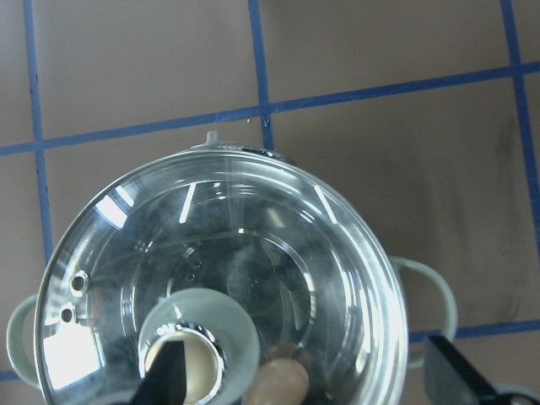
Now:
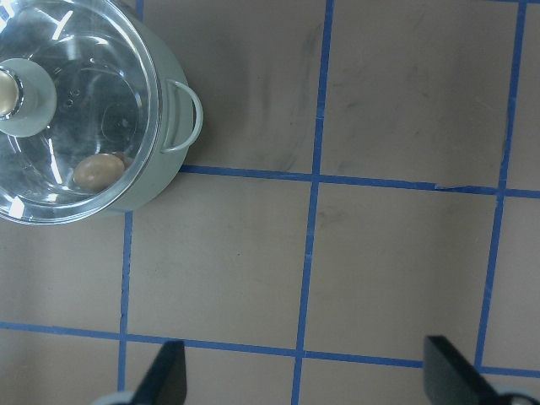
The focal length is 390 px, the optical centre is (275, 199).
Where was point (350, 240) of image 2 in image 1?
out of view
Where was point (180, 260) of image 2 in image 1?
out of view
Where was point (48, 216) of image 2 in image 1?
out of view
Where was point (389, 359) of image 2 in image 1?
out of view
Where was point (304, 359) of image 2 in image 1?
out of view
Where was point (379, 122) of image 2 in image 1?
out of view
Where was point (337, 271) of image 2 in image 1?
out of view
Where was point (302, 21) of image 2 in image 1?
[488, 119]
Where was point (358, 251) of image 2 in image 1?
out of view
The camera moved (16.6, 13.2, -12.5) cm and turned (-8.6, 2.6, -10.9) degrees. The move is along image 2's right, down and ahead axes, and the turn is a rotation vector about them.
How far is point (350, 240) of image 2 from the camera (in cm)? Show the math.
Same point in image 1: out of view, so can't triangulate
Depth by eye ≈ 51.2 cm
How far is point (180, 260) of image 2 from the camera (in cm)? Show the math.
Same point in image 1: out of view, so can't triangulate
Depth by eye ≈ 52.7 cm
